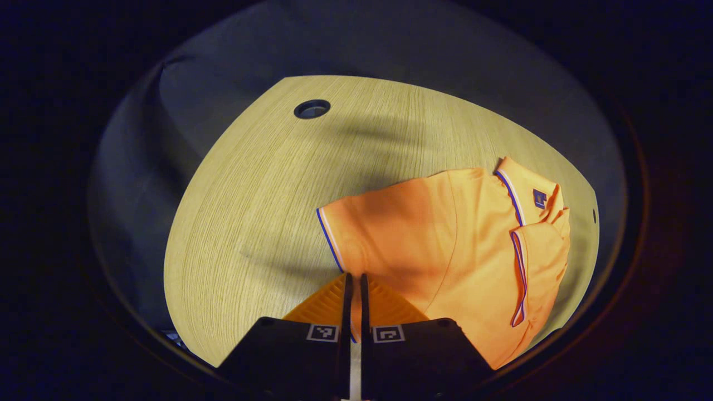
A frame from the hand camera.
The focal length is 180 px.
How far away does the orange polo shirt located at (445, 245) sit from the point where this was shot, in mm? Roughly is fine.
=> approx. 144 millimetres
How far away does the wooden table located at (250, 223) sit from the point where this was shot, in mm? Roughly is fine.
=> approx. 163 millimetres
How far away does the tabletop located at (312, 108) sit from the point where this was shot, in mm? Roughly is fine.
=> approx. 241 millimetres
